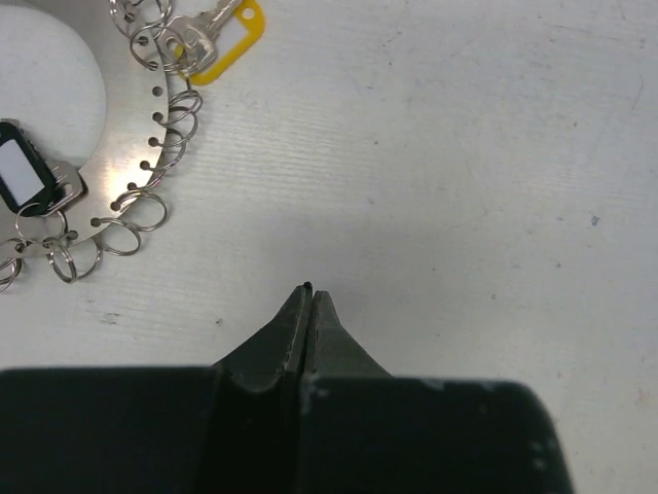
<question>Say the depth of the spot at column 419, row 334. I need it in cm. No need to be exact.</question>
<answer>Somewhere near 21 centimeters.</answer>
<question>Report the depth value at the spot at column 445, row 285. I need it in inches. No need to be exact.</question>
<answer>Around 8 inches.</answer>
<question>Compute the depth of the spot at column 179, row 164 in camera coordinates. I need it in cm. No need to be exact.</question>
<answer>About 19 centimeters.</answer>
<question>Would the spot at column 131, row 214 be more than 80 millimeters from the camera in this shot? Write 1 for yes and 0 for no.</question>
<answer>1</answer>
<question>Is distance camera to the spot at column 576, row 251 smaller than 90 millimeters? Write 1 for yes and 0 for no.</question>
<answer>0</answer>
